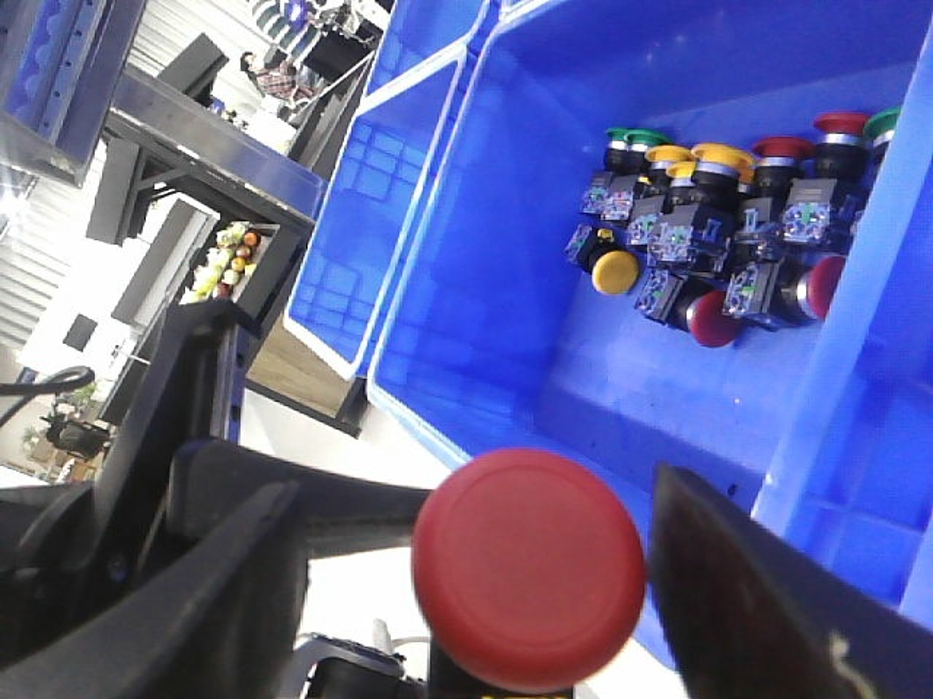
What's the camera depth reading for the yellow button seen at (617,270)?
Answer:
21.7 inches
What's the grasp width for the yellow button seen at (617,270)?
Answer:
1.4 inches
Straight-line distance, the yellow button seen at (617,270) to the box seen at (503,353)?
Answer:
4.9 inches
